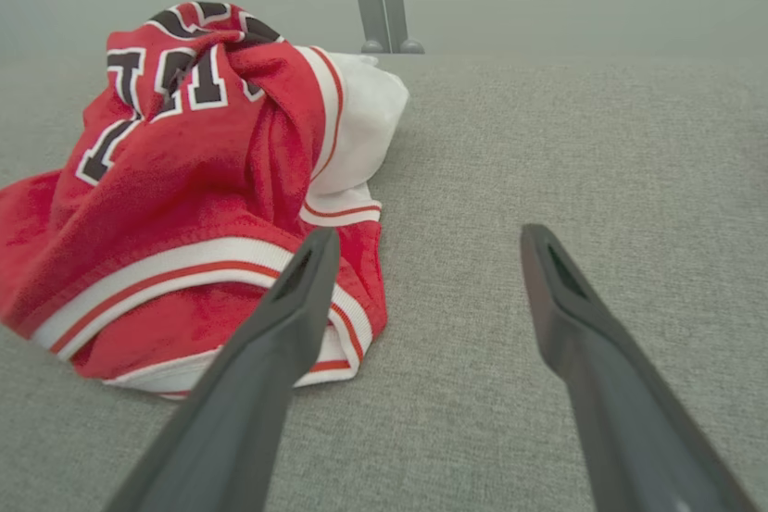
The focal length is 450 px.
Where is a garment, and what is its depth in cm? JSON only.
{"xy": [131, 248], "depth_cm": 17.4}
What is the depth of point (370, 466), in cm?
16.7
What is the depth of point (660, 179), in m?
0.253
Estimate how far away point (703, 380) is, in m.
0.173
